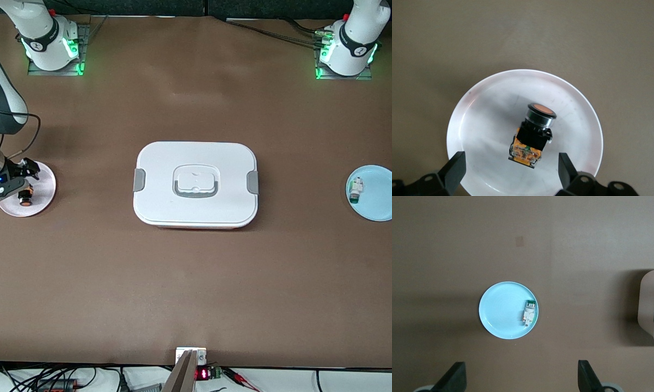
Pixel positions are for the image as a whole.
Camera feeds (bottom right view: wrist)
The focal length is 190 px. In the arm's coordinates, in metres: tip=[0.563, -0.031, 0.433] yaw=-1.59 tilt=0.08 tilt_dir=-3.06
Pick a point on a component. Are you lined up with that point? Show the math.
Component: pixel (529, 313)
Going straight down, the gripper lands at: (530, 291)
Gap right in the image: about -0.004 m
Gap up in the image: about -0.063 m
Image right, in the arm's axes = (cos(yaw), sin(yaw)) = (cos(-1.59), sin(-1.59)) = (-0.019, -1.000)
Image up, in the arm's axes = (-sin(yaw), cos(yaw)) = (1.000, -0.019)
Move = gap right * image right + gap up * image up = -0.004 * (-0.019, -1.000) + (-0.063) * (1.000, -0.019) = (-0.063, 0.005) m
New position = tip + move = (0.563, -0.031) + (-0.063, 0.005) = (0.500, -0.026) m
Length of the move = sqrt((-0.063)^2 + 0.005^2) = 0.063 m
Lined up (within 0.02 m)? 0.063 >= 0.02, so no
